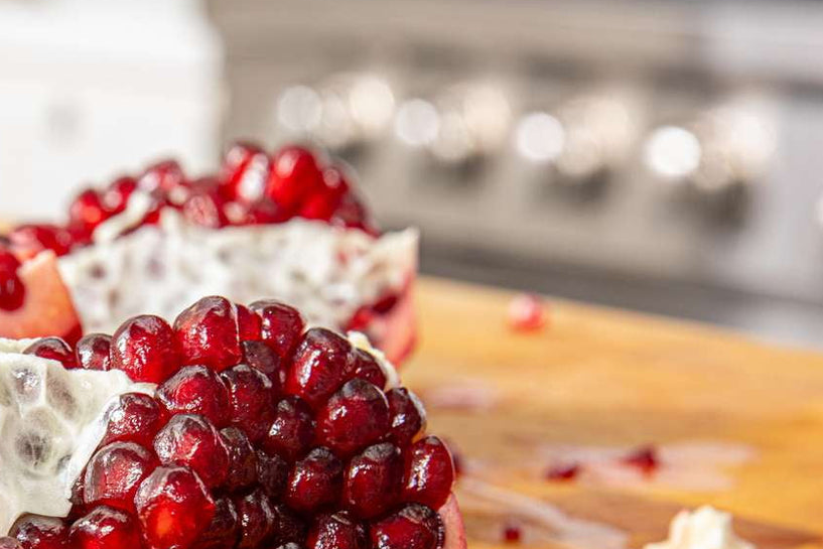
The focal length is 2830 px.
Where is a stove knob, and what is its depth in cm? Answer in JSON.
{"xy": [712, 155], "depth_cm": 93.9}
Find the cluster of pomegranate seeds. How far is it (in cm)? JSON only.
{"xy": [232, 508], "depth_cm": 39.4}
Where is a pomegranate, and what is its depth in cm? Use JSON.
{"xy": [144, 521], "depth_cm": 39.1}
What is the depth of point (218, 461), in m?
0.390
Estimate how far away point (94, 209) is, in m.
0.551
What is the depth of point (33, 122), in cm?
122.2
